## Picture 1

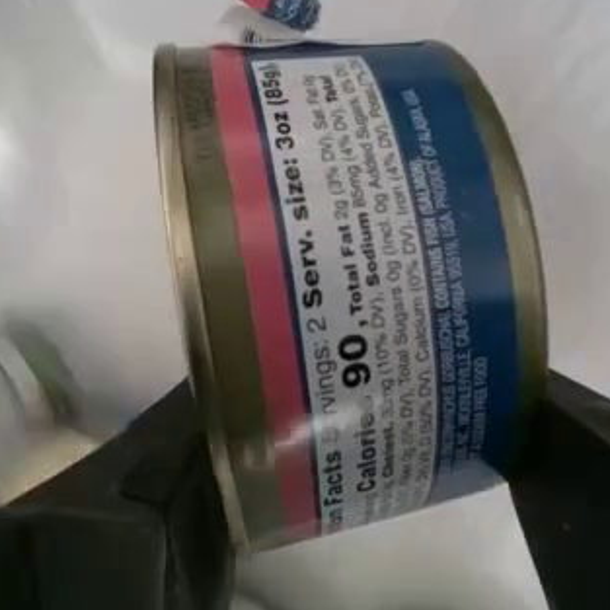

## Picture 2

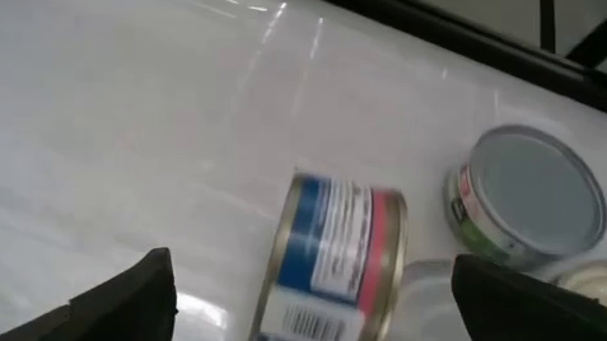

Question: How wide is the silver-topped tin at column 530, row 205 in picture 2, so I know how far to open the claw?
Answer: 0.081 m

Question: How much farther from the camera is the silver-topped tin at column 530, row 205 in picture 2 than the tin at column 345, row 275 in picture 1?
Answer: 0.148 m

